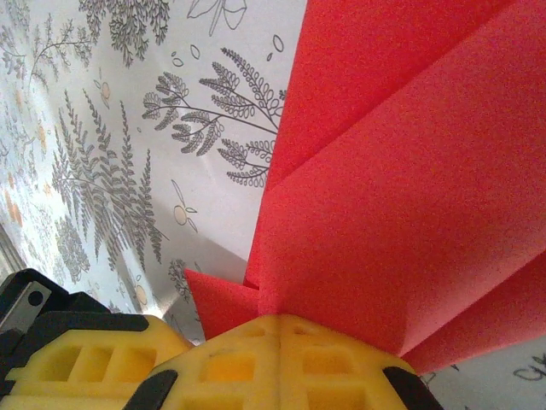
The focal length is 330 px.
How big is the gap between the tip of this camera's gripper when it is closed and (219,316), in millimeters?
29

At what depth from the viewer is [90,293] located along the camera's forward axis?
0.234m

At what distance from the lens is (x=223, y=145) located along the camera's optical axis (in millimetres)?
102

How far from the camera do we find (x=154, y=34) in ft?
0.380

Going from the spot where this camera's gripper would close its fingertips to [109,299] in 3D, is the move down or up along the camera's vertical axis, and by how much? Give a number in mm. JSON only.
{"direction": "down", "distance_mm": 23}

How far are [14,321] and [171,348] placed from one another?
0.074m

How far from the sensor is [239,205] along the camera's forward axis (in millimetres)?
102

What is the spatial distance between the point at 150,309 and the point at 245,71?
12.8cm

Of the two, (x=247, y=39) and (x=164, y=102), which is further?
(x=164, y=102)

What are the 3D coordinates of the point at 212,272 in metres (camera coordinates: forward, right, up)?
(0.120, -0.023, -0.024)

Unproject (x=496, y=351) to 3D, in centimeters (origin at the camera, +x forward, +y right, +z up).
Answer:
(6.0, 4.1, -2.7)

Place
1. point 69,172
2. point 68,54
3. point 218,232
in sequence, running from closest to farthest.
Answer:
point 218,232, point 68,54, point 69,172

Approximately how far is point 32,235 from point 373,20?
385 millimetres

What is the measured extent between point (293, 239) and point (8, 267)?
23.92 inches

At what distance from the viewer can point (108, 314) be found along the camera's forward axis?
111mm

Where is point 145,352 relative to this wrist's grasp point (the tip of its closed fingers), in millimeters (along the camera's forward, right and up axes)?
(9, -41, -10)

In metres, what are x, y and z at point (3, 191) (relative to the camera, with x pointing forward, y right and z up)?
(0.405, -0.334, 0.016)

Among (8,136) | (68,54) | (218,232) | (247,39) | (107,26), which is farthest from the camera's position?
(8,136)

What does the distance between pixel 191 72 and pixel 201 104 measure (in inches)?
0.43

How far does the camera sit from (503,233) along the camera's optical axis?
0.175 ft

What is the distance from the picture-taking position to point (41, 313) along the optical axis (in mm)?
136

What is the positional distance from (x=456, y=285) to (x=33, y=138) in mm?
306

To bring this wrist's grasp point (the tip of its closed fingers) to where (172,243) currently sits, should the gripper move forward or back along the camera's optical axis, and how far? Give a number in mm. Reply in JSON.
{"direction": "forward", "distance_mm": 43}

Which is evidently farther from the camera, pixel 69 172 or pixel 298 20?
pixel 69 172

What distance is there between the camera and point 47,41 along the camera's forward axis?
0.193 metres

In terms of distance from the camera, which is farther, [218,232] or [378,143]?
[218,232]

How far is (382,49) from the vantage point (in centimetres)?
6.2
